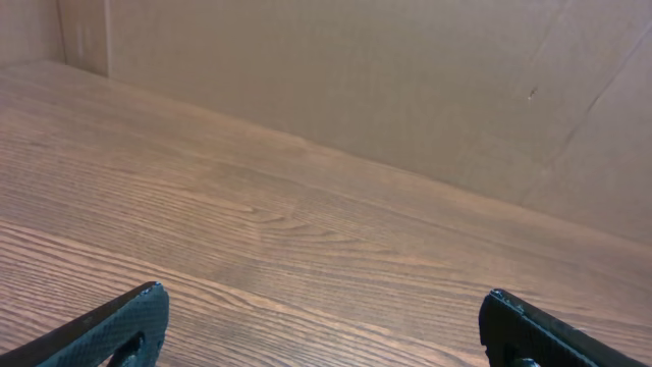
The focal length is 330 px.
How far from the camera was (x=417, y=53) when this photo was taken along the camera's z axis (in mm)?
529

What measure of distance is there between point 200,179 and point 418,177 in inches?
15.11

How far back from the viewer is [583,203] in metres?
0.624

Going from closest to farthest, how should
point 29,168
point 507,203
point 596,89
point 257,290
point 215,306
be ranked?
point 215,306 → point 257,290 → point 29,168 → point 596,89 → point 507,203

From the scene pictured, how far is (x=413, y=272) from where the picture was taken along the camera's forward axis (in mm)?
381

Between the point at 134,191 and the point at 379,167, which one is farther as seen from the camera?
the point at 379,167

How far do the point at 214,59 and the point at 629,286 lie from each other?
0.751 meters

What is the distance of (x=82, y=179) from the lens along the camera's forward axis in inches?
14.07

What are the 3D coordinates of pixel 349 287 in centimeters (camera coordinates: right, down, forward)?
(2.3, 10.5, 33.5)

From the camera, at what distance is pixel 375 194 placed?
51.6 cm

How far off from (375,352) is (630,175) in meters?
0.612

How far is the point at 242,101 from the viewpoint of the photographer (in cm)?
60.0

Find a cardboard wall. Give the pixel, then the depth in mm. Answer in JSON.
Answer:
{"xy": [387, 83], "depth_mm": 556}

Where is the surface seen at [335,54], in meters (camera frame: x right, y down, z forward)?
(0.014, -0.213, 0.543)

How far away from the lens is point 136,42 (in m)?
0.569

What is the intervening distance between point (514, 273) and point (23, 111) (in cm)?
69.2

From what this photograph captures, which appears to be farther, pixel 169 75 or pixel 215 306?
pixel 169 75

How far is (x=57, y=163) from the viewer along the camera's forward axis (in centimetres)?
36.9
